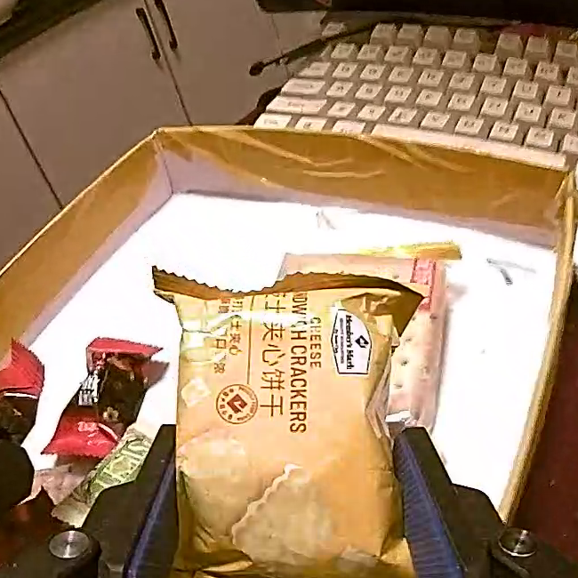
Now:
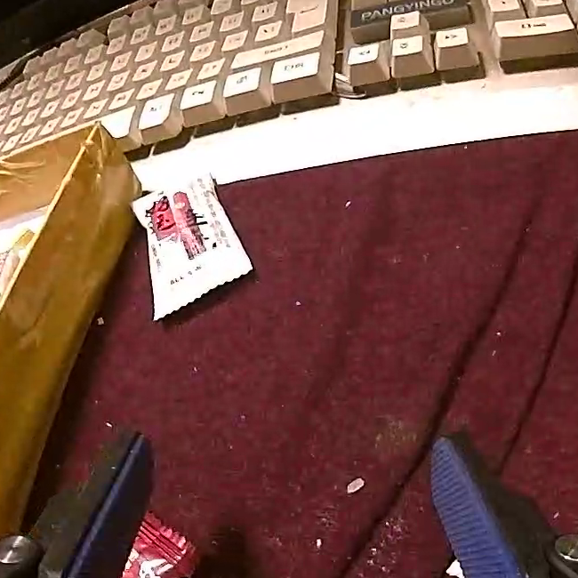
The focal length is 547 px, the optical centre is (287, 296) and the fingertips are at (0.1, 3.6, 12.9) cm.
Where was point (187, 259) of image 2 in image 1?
out of view
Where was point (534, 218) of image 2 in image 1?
out of view
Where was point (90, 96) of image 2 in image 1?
[491, 111]
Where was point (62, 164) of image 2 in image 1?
[492, 183]
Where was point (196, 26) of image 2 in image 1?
out of view
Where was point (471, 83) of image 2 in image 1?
out of view
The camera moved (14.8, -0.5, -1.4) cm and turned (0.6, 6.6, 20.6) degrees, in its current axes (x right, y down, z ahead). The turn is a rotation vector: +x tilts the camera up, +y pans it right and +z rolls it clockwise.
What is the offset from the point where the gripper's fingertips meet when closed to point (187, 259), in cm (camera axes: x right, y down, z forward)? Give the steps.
Same point in image 1: out of view, so can't triangulate
Estimated depth ≈ 19.1 cm
Right of the camera = (x − centre x) × depth ÷ focal length = (187 − 287) × 19.1 ÷ 547 = -3.5 cm
Down from the camera = (y − centre y) × depth ÷ focal length = (259 − 296) × 19.1 ÷ 547 = -1.3 cm
Offset = (right, down, depth) − fingertips = (-3.5, -1.3, 19.1) − (0.1, 3.6, 12.9) = (-3.6, -4.9, 6.2) cm
Is that point where the fingertips would close? no
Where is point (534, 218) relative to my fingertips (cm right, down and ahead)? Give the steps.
Same point in image 1: out of view, so can't triangulate
Estimated depth ≈ 15.2 cm
Right of the camera ≈ 7.5 cm
Down from the camera ≈ -2.4 cm
Offset = (right, down, depth) − fingertips = (7.5, -2.4, 15.2) − (0.1, 3.6, 12.9) = (7.4, -6.0, 2.3) cm
Is that point where the fingertips would close? no
